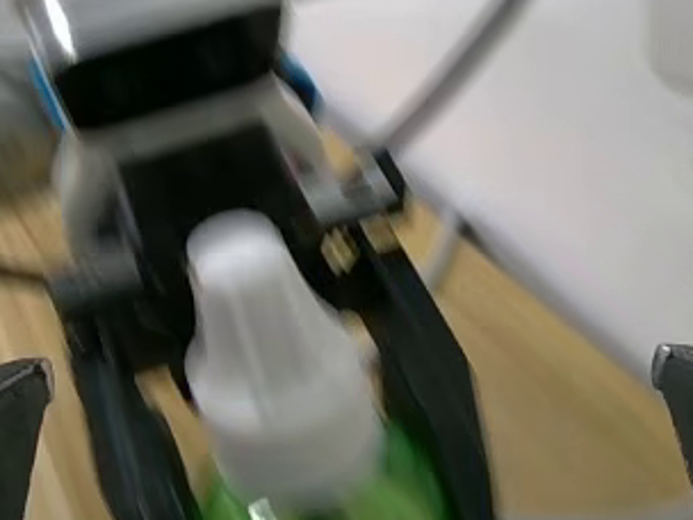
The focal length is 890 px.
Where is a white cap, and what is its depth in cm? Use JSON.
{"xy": [276, 370], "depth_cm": 13.5}
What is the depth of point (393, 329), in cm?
18.5
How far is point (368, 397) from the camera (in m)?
0.147
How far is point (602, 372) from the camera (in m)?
0.387
